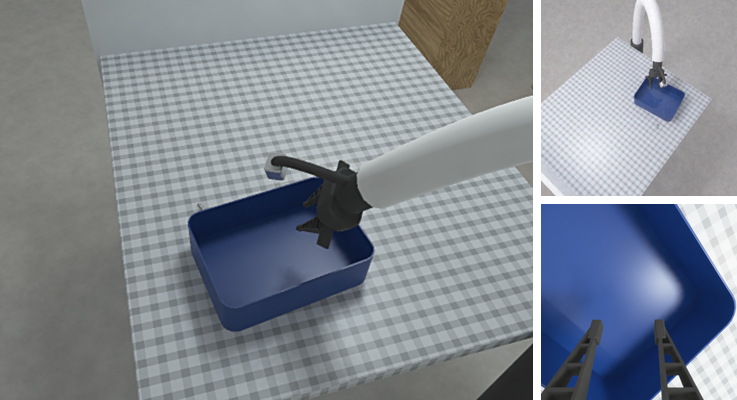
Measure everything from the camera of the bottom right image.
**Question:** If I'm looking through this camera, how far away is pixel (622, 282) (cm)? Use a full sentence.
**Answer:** The range from the camera to pixel (622, 282) is 19.8 cm.

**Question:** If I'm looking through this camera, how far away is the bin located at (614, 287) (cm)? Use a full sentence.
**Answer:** The range from the camera to the bin located at (614, 287) is 19.7 cm.

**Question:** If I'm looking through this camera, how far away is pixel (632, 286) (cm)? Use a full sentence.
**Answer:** The range from the camera to pixel (632, 286) is 20.2 cm.

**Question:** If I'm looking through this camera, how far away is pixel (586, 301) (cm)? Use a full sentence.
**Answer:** The range from the camera to pixel (586, 301) is 19.3 cm.

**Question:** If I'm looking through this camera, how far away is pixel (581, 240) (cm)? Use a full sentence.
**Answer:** The range from the camera to pixel (581, 240) is 17.8 cm.

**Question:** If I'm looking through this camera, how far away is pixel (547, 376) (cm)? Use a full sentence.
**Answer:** The range from the camera to pixel (547, 376) is 14.1 cm.

